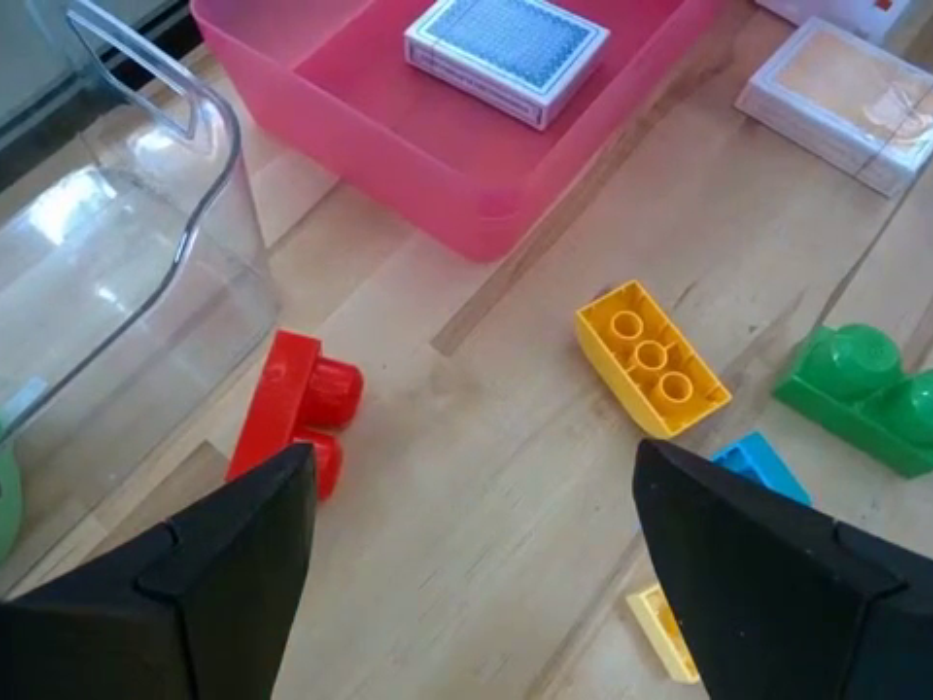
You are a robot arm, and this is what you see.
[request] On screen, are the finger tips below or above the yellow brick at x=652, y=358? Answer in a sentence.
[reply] In the frame, the finger tips are below the yellow brick at x=652, y=358.
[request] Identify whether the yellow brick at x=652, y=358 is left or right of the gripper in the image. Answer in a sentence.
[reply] Relative to my fingers, the yellow brick at x=652, y=358 is on my right.
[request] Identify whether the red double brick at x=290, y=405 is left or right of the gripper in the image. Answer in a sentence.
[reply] Relative to my fingers, the red double brick at x=290, y=405 is on my left.
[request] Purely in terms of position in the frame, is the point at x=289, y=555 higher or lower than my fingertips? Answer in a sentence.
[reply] The point at x=289, y=555 is lower in the frame.
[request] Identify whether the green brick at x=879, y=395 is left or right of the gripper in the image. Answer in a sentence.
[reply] Relative to my fingers, the green brick at x=879, y=395 is on my right.
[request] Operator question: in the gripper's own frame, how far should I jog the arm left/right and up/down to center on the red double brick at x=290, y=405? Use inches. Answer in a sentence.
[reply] To line the gripper up with the red double brick at x=290, y=405 in its own frame, it should move 2.4 in left and 1.8 in down.
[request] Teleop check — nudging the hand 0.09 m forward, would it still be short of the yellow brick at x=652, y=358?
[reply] yep
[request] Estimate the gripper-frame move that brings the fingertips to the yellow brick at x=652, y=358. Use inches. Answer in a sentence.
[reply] The hand-frame displacement from the fingertips to the yellow brick at x=652, y=358 is 3.3 in right, 1.4 in down and 5.9 in forward.
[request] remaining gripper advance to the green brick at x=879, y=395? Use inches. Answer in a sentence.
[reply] The approach depth from the fingertips to the green brick at x=879, y=395 is about 5.1 in.
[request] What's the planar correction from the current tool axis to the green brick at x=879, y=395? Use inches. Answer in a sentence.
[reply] The in-plane displacement from the gripper axis to the green brick at x=879, y=395 amounts to 6.7 in right and 1.7 in down.
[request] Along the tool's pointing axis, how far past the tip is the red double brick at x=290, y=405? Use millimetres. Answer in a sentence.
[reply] The gripper's remaining advance to be level with the red double brick at x=290, y=405 is 125 mm.
